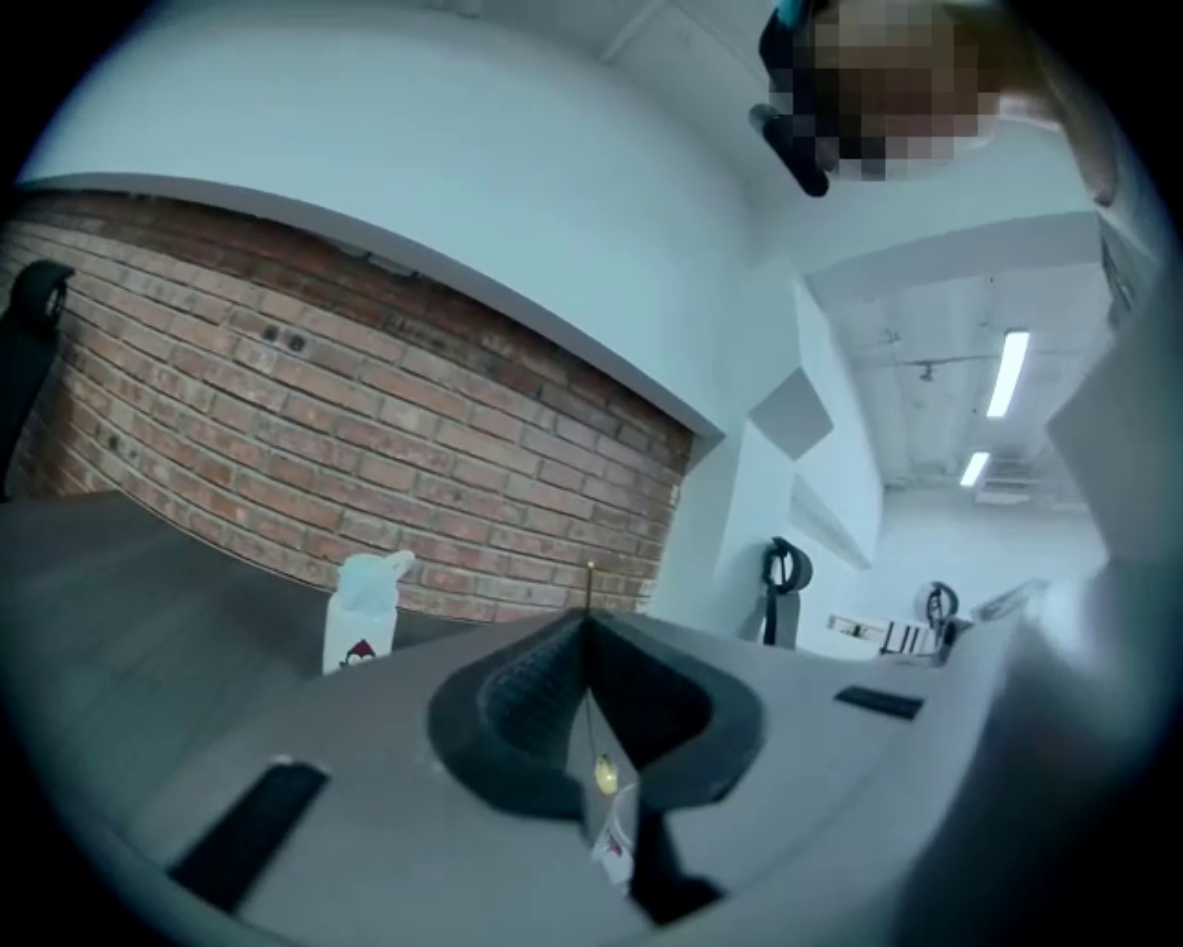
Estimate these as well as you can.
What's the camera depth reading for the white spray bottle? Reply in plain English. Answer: The camera is separated from the white spray bottle by 24 cm.
